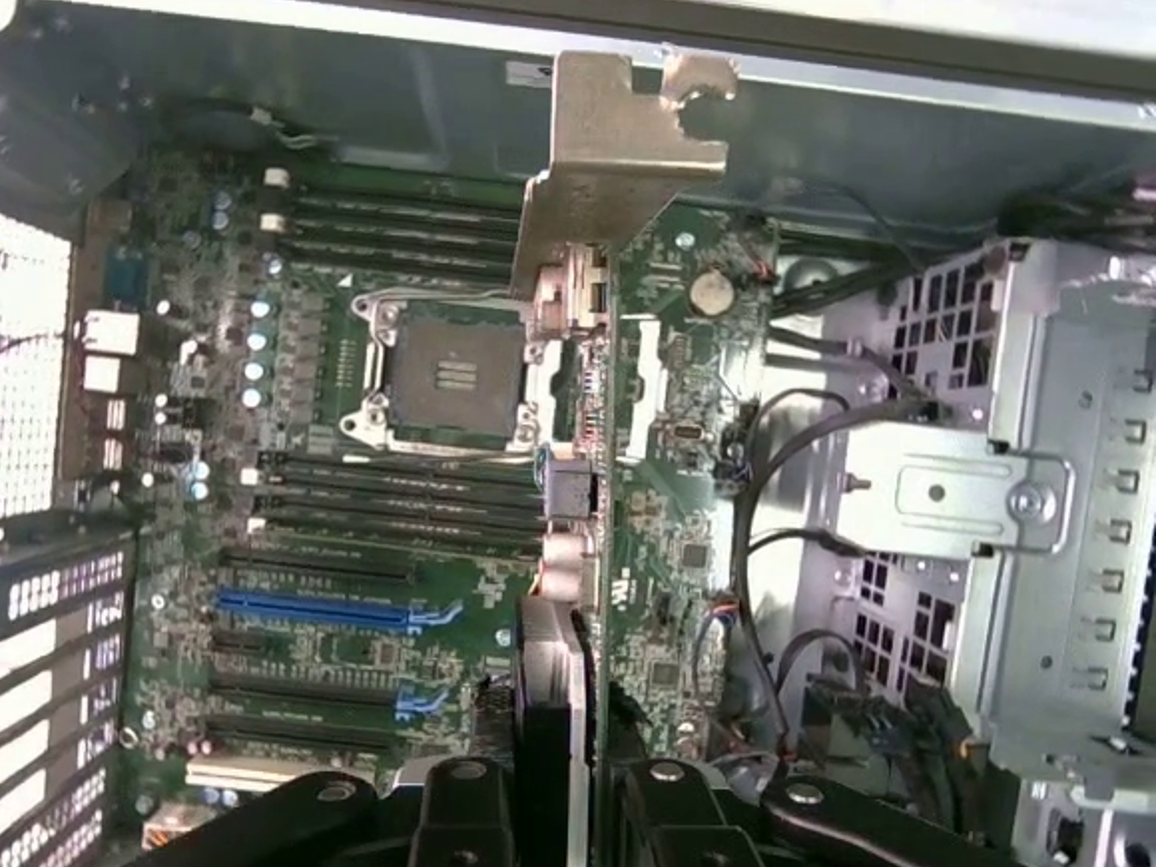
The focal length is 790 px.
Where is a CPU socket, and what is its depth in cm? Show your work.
Pixel: (459, 383)
Edges: (366, 367), (551, 383)
Apparent size = sqrt((551 - 366)**2 + (383 - 367)**2) = 186 px
Actual size ~ 8.6 cm
Depth = focal length * actual size / apparent size = 790 * 8.6 / 186 = 36.5 cm
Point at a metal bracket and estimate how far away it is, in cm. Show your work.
Pixel: (931, 493)
Edges: (846, 480), (1069, 511)
Apparent size = sqrt((1069 - 846)**2 + (511 - 480)**2) = 225 px
Actual size ~ 8.7 cm
Depth = focal length * actual size / apparent size = 790 * 8.7 / 225 = 30.5 cm
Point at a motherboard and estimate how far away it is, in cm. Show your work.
Pixel: (351, 419)
Edges: (112, 481), (724, 500)
Apparent size = sqrt((724 - 112)**2 + (500 - 481)**2) = 612 px
Actual size ~ 28.7 cm
Depth = focal length * actual size / apparent size = 790 * 28.7 / 612 = 37.0 cm
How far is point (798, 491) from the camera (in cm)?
38.6
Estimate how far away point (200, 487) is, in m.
0.36
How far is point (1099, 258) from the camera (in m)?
0.29
